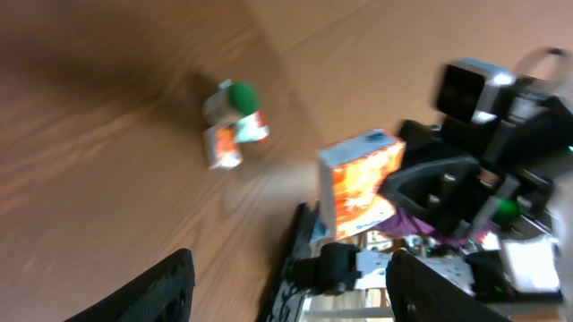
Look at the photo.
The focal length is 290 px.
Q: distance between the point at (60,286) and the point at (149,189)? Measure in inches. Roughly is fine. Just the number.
6
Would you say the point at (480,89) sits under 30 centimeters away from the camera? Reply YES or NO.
YES
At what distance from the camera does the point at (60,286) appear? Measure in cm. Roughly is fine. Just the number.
30
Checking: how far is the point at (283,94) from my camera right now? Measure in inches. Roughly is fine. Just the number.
35
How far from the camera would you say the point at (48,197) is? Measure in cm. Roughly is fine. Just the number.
32
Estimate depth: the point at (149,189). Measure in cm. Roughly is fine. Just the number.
42
